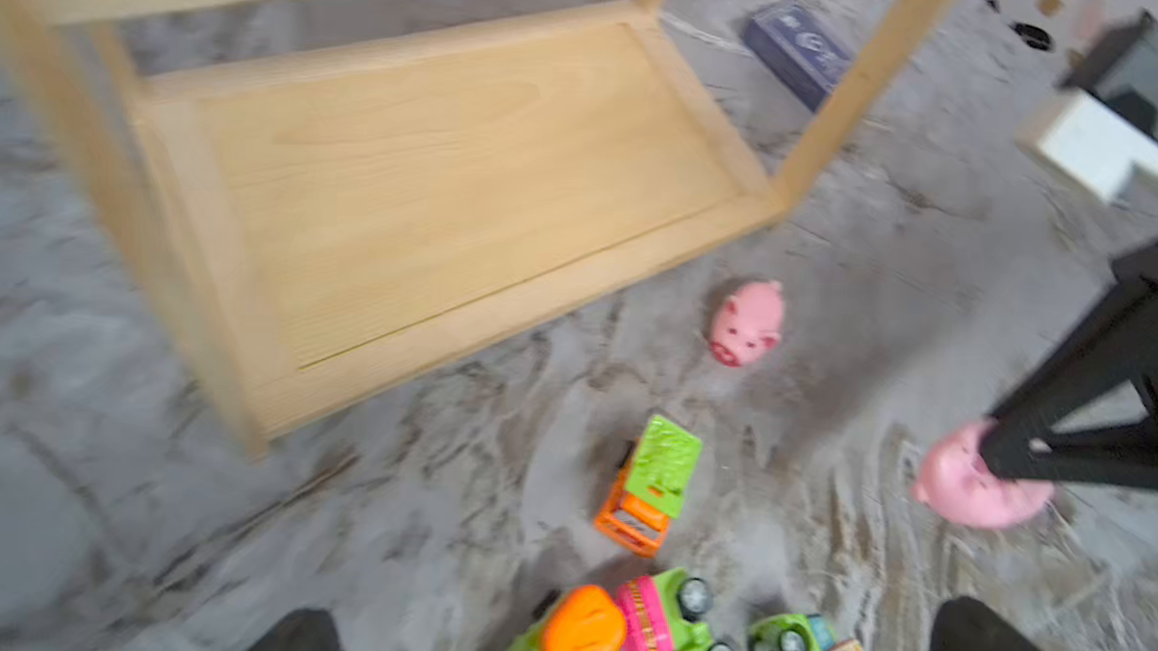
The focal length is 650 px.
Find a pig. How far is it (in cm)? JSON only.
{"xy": [744, 330], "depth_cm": 33.5}
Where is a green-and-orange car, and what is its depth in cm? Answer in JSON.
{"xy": [641, 507], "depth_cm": 27.0}
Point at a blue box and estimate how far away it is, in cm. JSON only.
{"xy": [783, 34], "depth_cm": 48.2}
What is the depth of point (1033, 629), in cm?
32.7
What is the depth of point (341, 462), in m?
0.273
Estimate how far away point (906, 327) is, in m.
0.401
